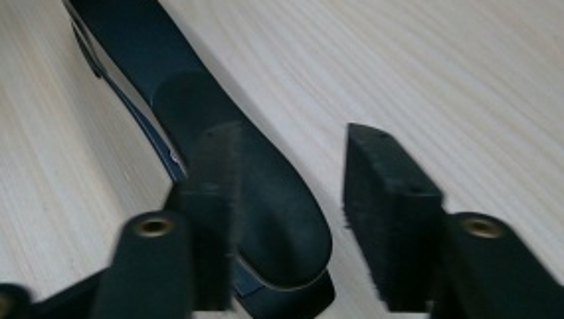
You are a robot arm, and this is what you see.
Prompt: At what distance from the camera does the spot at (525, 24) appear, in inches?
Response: I'd estimate 11.8 inches.

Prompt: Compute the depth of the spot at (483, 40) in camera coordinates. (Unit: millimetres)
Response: 293 millimetres.

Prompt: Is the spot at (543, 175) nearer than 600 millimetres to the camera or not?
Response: Yes.

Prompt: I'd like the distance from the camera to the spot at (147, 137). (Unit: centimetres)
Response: I'd estimate 25.2 centimetres.

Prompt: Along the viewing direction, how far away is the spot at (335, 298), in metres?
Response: It's 0.226 metres away.

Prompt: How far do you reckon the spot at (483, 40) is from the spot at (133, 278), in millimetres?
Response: My estimate is 298 millimetres.

